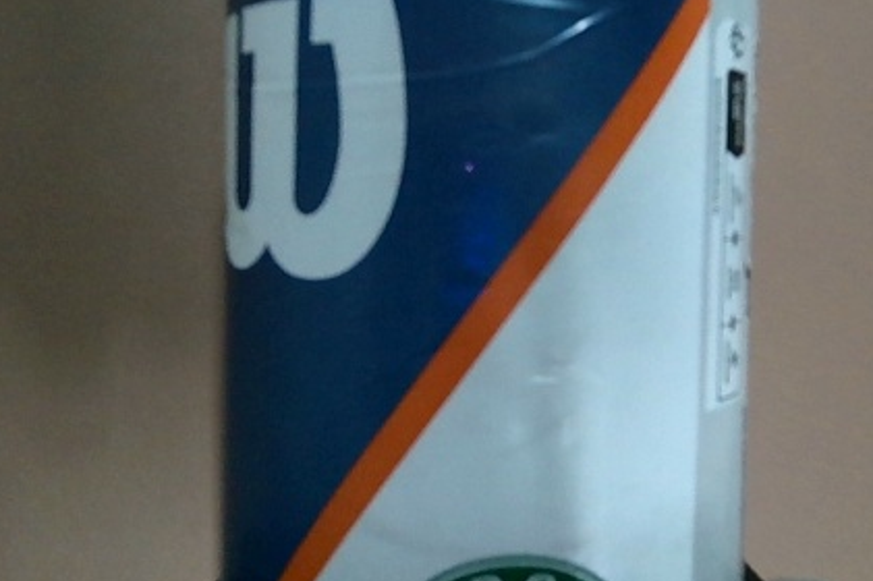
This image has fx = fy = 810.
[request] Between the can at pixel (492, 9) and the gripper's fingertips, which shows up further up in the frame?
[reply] the can at pixel (492, 9)
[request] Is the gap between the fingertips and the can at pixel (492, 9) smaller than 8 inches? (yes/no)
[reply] yes
